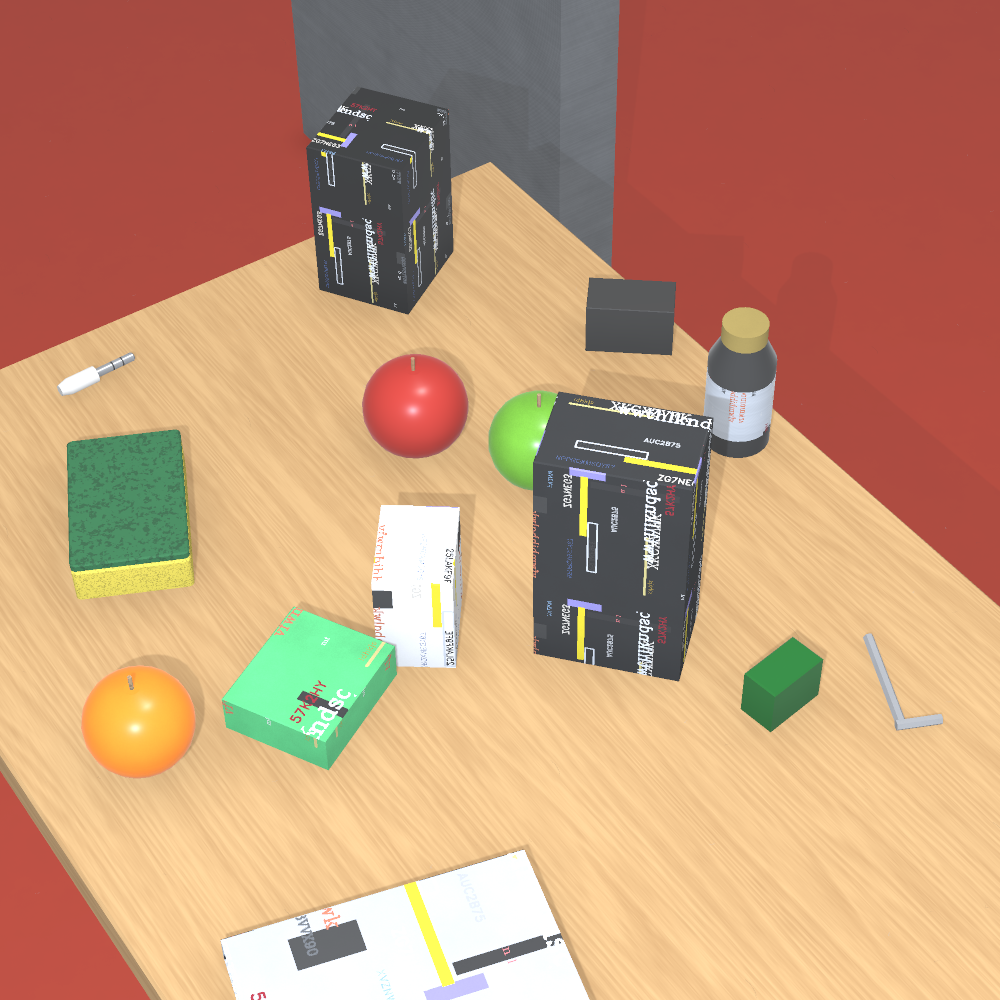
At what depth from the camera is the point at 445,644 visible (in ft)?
4.237

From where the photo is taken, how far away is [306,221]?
121.32 inches

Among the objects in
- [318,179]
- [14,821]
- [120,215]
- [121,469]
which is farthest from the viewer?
[120,215]

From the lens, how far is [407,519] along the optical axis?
1.291m

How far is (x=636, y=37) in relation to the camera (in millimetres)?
3396

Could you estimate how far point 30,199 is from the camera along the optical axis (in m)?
3.125

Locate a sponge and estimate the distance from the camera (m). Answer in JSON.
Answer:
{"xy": [128, 514], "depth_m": 1.356}

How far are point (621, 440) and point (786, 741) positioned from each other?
208 millimetres

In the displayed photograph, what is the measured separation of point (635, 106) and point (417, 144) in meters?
1.853

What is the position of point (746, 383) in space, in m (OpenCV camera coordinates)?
(0.157, -0.074, 1.384)

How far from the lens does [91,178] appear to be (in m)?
3.159

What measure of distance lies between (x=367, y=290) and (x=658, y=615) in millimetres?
397

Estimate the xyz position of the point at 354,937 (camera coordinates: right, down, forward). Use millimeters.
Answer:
(-77, 233, 1153)

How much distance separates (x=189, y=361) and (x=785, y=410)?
4.644 feet

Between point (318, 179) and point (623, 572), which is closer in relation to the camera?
point (623, 572)

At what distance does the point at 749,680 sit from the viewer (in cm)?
125.8

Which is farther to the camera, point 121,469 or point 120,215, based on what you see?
point 120,215

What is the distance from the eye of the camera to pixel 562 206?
2652mm
